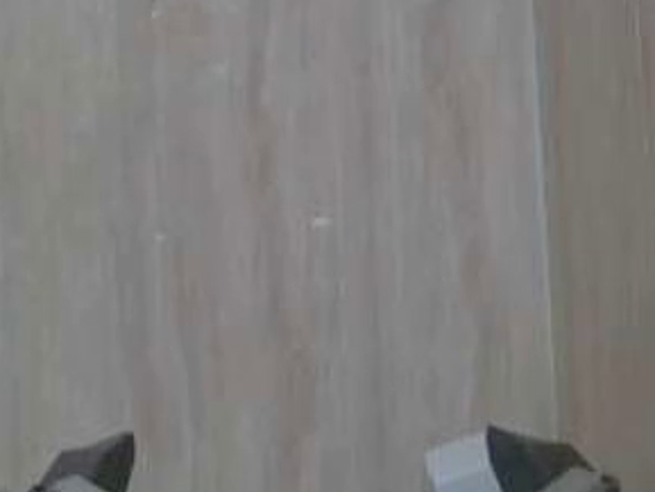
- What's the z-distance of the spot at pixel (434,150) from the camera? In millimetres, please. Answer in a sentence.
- The spot at pixel (434,150) lies at roughly 800 millimetres from the camera.
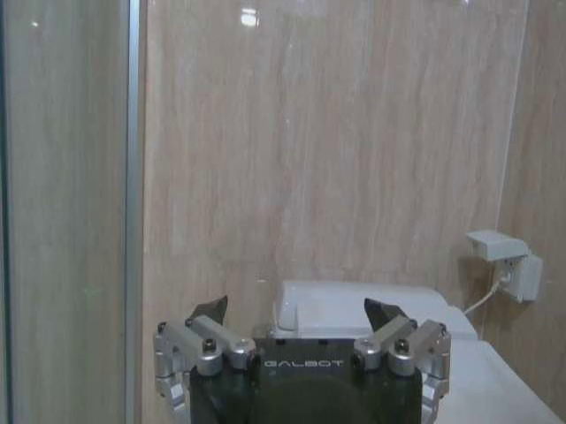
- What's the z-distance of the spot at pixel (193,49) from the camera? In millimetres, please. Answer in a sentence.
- The spot at pixel (193,49) lies at roughly 747 millimetres from the camera.
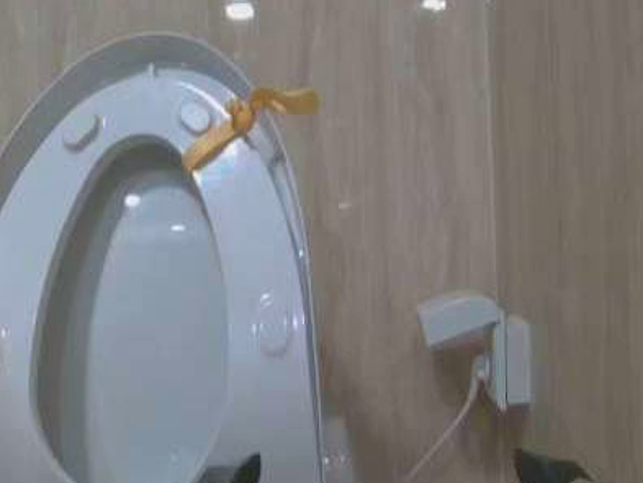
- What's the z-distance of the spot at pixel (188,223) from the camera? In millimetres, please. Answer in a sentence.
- The spot at pixel (188,223) lies at roughly 592 millimetres from the camera.
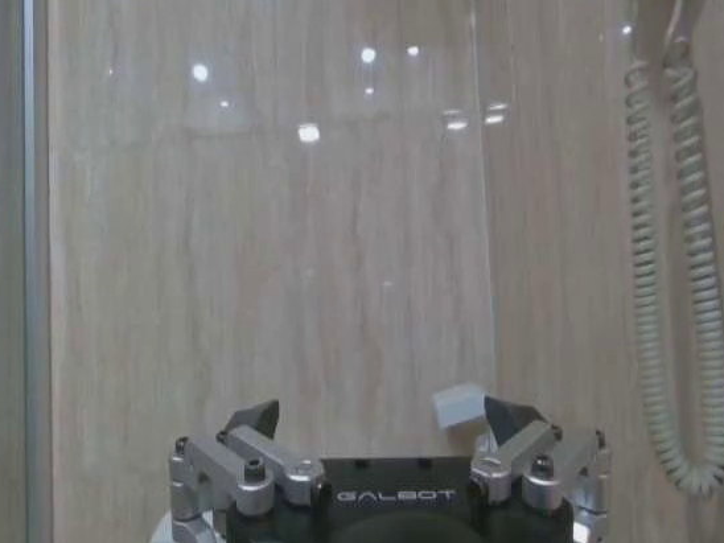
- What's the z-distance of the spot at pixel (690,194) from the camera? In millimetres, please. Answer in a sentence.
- The spot at pixel (690,194) lies at roughly 315 millimetres from the camera.
